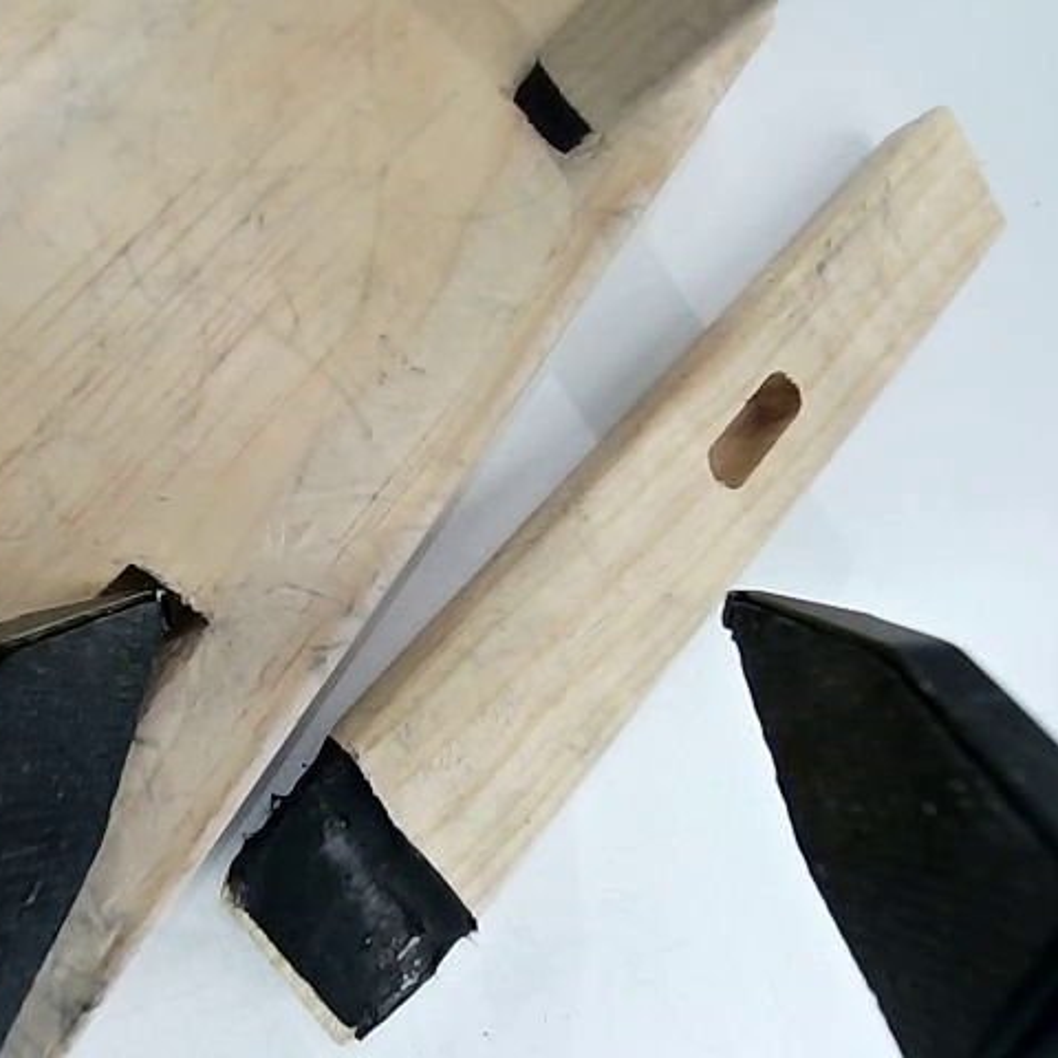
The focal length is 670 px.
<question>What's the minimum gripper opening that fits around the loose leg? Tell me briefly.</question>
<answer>The real width of the loose leg is roughly 3.8 cm.</answer>
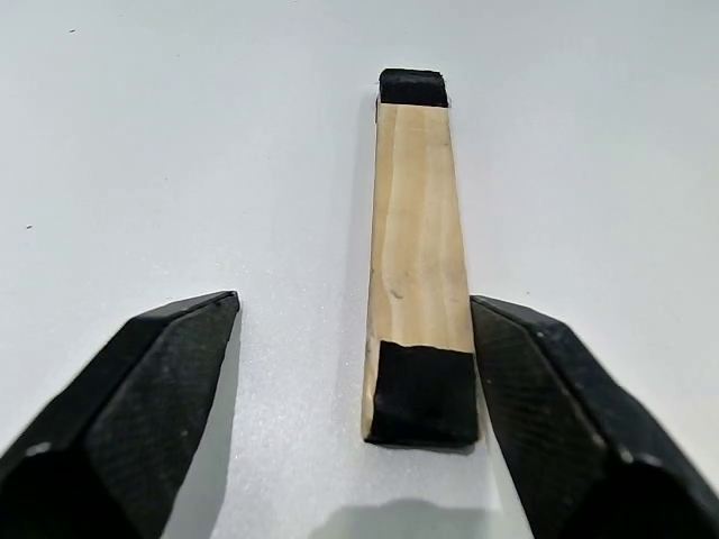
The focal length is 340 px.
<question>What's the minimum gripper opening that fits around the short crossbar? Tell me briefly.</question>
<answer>The real width of the short crossbar is roughly 2.7 cm.</answer>
